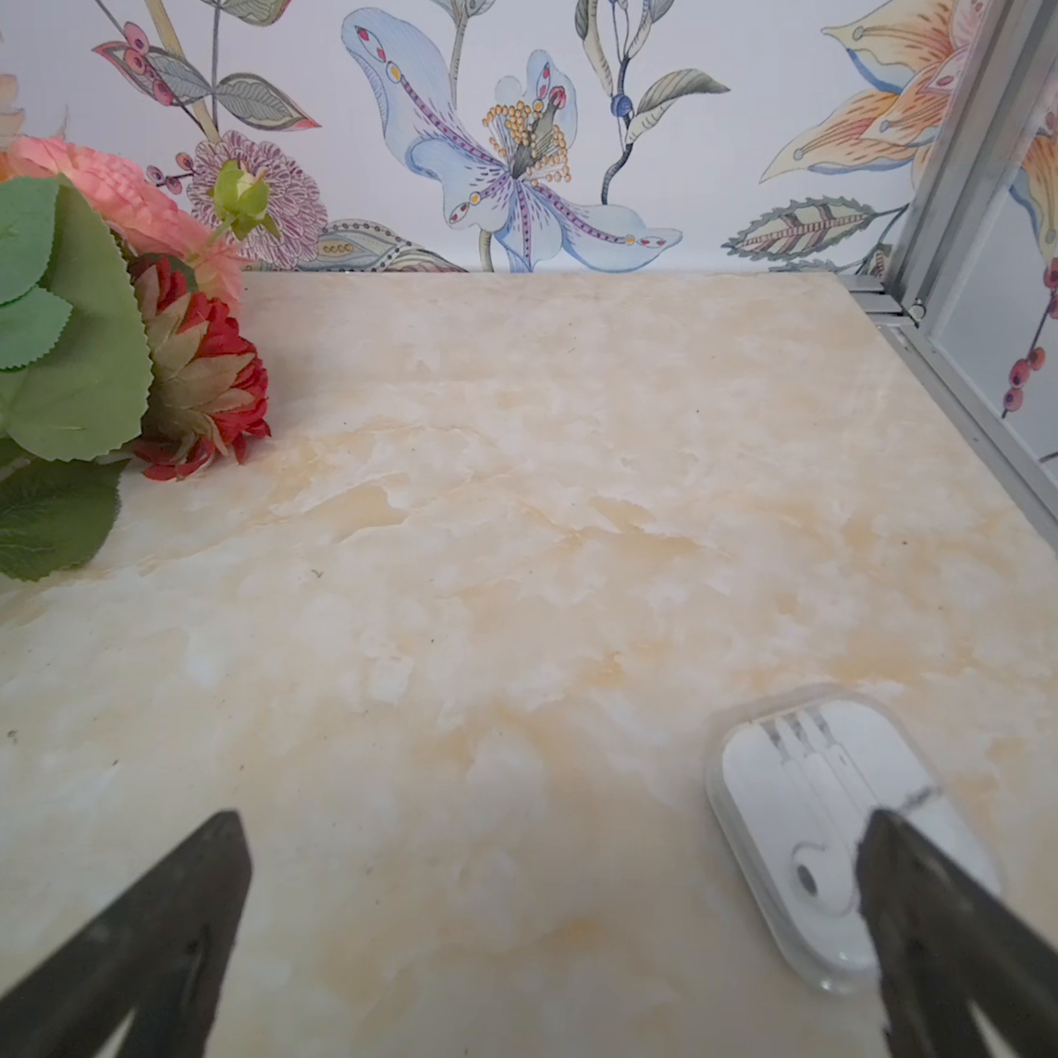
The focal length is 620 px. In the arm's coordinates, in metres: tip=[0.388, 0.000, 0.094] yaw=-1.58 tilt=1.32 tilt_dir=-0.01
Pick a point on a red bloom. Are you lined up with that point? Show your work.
Red bloom: pixel (211, 380)
Going straight down, the gripper lands at: (545, 1007)
Error right in the picture ≈ -0.146 m
Error up in the picture ≈ 0.191 m
Picture right, in the arm's axes = (cos(yaw), sin(yaw)) = (cos(-1.58), sin(-1.58)) = (-0.009, -1.000)
Picture up, in the arm's axes = (-sin(yaw), cos(yaw)) = (1.000, -0.009)
Move = error right * picture right + error up * picture up = -0.146 * (-0.009, -1.000) + 0.191 * (1.000, -0.009) = (0.192, 0.144) m
Target = tip + move = (0.388, 0.000) + (0.192, 0.144) = (0.580, 0.144) m
Length of the move = sqrt(0.192^2 + 0.144^2) = 0.240 m
Lined up (within 0.02 m)? 0.240 >= 0.02, so no
